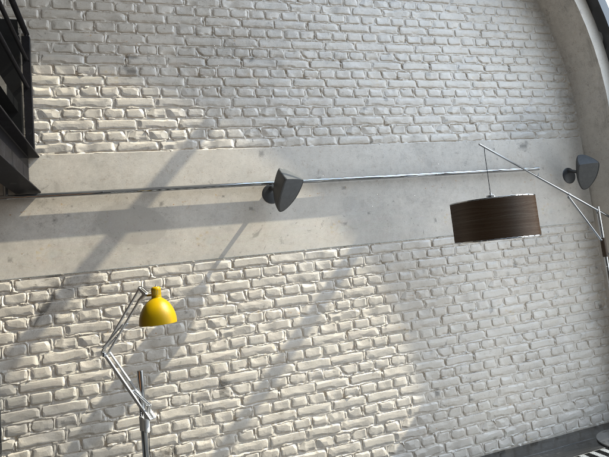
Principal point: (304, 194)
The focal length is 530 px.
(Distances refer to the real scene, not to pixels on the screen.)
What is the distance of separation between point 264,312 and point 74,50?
7.29 ft

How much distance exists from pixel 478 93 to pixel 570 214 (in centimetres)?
138

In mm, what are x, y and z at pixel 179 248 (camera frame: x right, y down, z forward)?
(-852, 370, 3601)

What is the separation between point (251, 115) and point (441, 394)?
8.49 feet

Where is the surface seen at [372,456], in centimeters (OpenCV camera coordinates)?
(50, 191, 383)

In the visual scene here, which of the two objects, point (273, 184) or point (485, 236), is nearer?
point (485, 236)

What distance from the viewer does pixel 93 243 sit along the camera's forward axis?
3.43 meters

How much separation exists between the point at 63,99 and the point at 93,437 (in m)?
2.17

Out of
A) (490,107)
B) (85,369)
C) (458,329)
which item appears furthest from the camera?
(490,107)

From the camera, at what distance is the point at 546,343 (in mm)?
4441

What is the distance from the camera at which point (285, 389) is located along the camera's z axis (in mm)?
3697

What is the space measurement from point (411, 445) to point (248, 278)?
176 centimetres

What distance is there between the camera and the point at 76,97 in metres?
3.53

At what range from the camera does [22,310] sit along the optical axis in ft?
10.7

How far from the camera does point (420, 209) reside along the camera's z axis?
4.24m

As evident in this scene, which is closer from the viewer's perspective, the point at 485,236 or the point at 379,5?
the point at 485,236

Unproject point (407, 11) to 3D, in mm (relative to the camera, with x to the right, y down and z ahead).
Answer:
(876, -1551, 4470)

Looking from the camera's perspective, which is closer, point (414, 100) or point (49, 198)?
point (49, 198)

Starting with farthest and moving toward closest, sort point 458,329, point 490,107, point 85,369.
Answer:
point 490,107 > point 458,329 > point 85,369

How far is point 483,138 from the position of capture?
454 cm

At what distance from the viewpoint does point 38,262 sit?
10.9ft

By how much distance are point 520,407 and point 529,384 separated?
0.68 ft

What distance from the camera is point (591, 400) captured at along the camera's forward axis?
4504 mm
